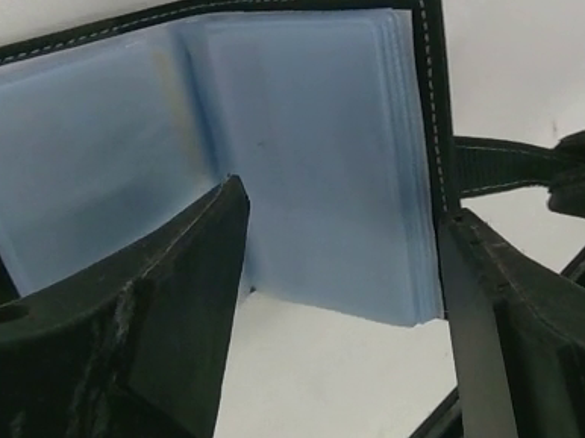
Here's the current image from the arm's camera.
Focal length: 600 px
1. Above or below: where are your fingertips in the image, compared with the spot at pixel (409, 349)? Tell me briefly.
The fingertips appear above the spot at pixel (409, 349) in the image.
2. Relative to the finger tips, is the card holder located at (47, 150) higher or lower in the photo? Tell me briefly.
The card holder located at (47, 150) is higher in the photo.
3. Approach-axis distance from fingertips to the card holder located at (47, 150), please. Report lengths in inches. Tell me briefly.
Approx. 0.5 in.
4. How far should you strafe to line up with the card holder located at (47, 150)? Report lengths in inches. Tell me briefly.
Estimate: 2.9 in left.
